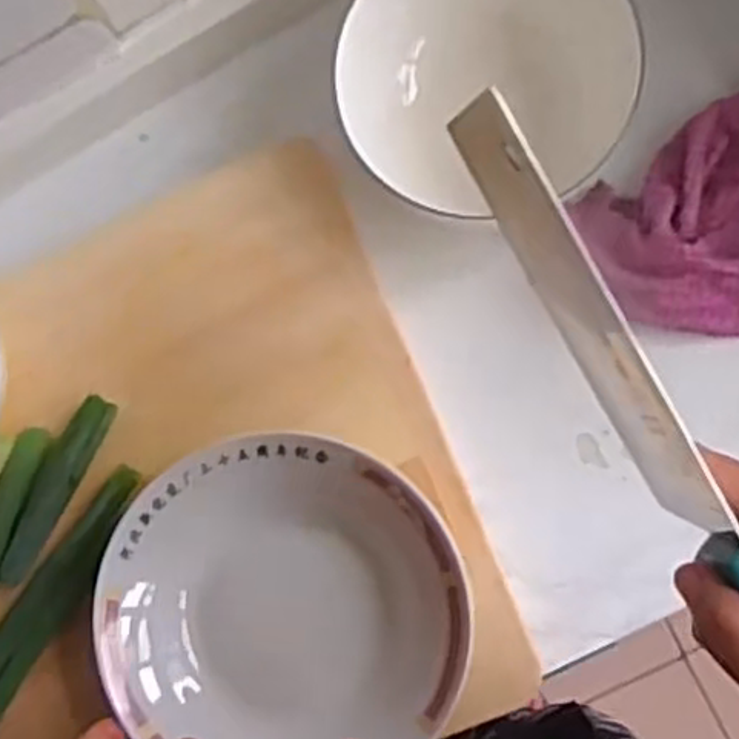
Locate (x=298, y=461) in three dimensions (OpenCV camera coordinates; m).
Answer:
(-0.038, 0.050, 0.531)

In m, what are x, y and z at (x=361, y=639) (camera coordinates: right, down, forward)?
(-0.004, 0.144, 0.523)

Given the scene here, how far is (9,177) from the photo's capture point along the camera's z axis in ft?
2.07

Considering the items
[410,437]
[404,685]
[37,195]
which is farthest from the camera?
[37,195]

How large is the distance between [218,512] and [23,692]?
16.1 cm

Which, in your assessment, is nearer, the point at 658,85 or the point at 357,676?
the point at 357,676

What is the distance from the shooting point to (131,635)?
52.3cm

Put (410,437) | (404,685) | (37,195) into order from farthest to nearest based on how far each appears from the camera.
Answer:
(37,195), (410,437), (404,685)

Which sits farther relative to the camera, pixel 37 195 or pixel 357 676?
pixel 37 195

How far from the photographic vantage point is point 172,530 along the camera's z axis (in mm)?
535

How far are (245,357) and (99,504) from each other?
0.385ft

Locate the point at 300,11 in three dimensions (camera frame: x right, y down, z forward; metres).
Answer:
(-0.044, -0.215, 0.665)

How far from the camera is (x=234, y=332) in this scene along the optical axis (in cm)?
58.5

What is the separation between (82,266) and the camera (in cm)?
59.8

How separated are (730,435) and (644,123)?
180 mm

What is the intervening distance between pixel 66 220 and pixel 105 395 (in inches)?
5.38

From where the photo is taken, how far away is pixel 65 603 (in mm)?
560

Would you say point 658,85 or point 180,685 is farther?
point 658,85

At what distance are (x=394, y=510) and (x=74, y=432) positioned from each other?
0.19 metres

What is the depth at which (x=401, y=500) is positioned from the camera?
0.52 m

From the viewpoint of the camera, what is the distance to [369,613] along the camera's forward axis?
0.52m

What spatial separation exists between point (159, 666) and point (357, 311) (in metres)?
0.22

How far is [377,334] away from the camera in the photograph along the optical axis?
574 mm
